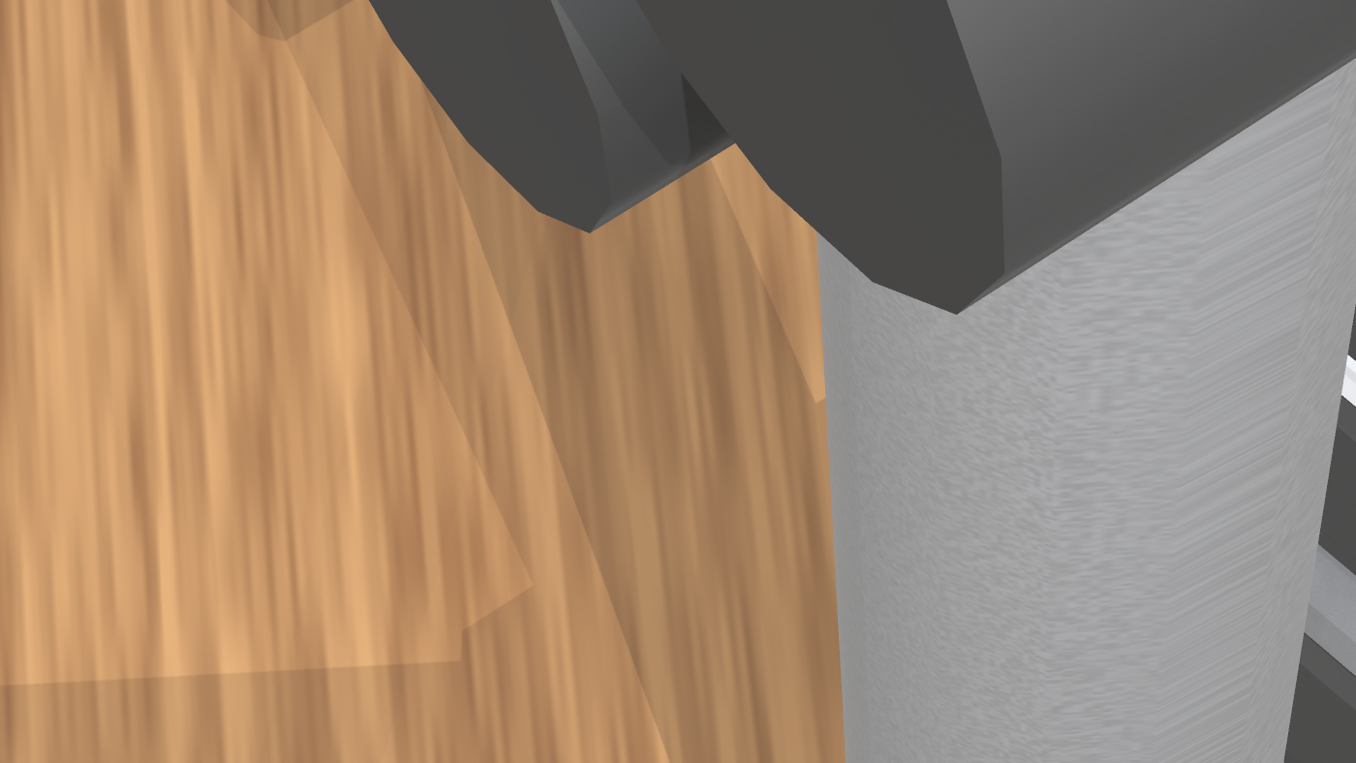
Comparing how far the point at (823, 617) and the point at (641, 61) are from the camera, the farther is the point at (823, 617).
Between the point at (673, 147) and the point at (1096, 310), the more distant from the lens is the point at (673, 147).
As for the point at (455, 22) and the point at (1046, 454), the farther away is the point at (455, 22).
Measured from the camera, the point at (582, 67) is 528 millimeters away.
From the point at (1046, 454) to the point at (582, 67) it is 82 millimeters.
